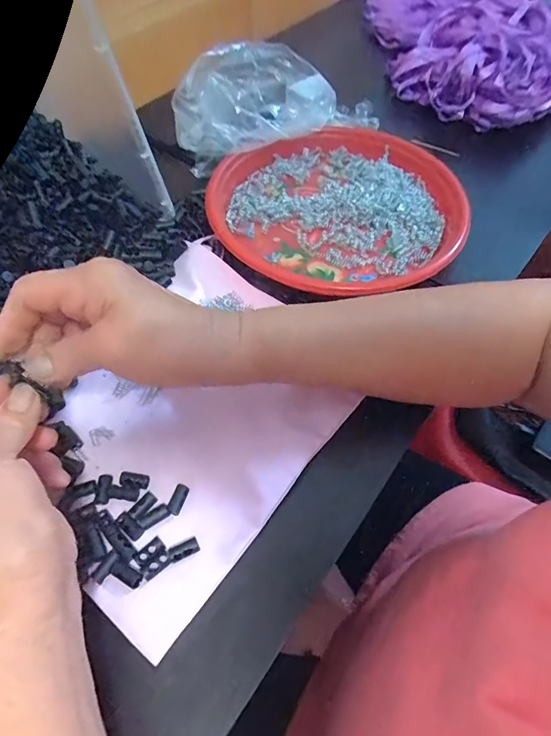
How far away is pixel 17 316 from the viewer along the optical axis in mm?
243

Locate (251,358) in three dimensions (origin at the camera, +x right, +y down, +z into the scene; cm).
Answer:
(-1.4, -0.5, 25.1)

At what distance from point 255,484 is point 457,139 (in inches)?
21.34

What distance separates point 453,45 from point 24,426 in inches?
23.89

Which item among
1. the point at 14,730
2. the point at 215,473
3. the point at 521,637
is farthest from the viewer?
the point at 215,473

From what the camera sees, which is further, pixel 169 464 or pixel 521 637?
pixel 169 464

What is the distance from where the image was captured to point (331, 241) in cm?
40.4

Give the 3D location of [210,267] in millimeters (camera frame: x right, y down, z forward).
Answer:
(-57, -89, 385)

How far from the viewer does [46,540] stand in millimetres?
204

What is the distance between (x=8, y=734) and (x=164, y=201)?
1.243ft

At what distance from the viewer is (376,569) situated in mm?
453

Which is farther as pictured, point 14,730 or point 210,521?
point 210,521

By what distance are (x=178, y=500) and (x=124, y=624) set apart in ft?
0.241

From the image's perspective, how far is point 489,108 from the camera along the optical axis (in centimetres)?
49.1

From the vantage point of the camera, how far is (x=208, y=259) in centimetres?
39.0

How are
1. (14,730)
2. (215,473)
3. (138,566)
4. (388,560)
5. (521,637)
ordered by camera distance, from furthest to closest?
(388,560)
(215,473)
(138,566)
(521,637)
(14,730)

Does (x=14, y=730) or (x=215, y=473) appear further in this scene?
(x=215, y=473)

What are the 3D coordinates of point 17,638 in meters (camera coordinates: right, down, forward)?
(-0.107, 0.112, 0.181)

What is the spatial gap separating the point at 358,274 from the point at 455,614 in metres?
0.262

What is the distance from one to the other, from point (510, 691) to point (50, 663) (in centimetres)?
19.5

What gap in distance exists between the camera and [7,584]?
187mm

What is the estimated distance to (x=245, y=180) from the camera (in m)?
0.456

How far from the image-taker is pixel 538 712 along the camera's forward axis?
6.79 inches
